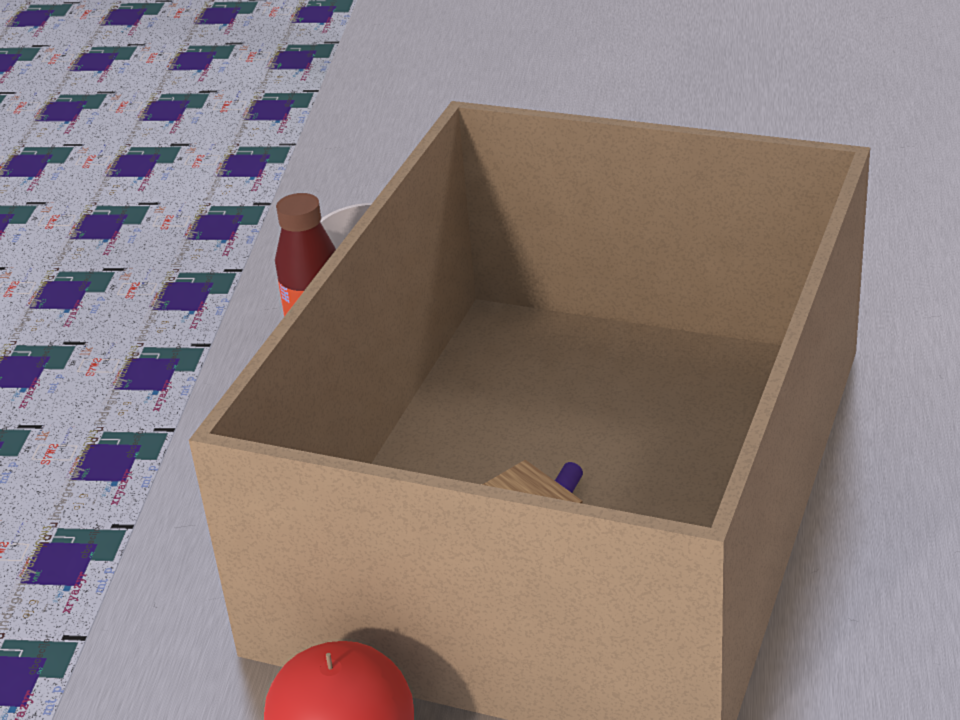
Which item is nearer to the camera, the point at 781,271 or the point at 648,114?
the point at 781,271

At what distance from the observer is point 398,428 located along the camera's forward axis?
1203 mm

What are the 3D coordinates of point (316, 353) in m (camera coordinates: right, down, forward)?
(-0.101, -0.004, 1.061)

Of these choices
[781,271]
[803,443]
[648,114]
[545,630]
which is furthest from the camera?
[648,114]

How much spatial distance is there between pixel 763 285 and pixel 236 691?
475 millimetres

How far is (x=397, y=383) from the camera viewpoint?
1197 millimetres

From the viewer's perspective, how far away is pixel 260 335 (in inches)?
51.67

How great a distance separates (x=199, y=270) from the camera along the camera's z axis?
2.56 meters

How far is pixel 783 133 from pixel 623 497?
0.50 metres

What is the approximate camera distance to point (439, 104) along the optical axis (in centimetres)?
159.2

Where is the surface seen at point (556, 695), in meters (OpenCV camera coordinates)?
(0.043, 0.188, 0.956)

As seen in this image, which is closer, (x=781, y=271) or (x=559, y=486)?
(x=559, y=486)

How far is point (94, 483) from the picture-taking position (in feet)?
7.15

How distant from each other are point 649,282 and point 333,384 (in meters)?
0.28

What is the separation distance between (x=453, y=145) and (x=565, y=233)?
0.11 metres

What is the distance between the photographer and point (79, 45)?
10.592 ft

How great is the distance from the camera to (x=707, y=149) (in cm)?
117.3

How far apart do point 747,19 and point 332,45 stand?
1.57 m

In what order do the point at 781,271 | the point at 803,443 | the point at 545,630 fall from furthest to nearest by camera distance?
the point at 781,271, the point at 803,443, the point at 545,630

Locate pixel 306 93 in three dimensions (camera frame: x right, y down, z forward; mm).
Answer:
(-305, -468, 3001)

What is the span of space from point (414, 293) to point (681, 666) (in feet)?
1.29

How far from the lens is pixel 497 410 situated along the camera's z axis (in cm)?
121.1
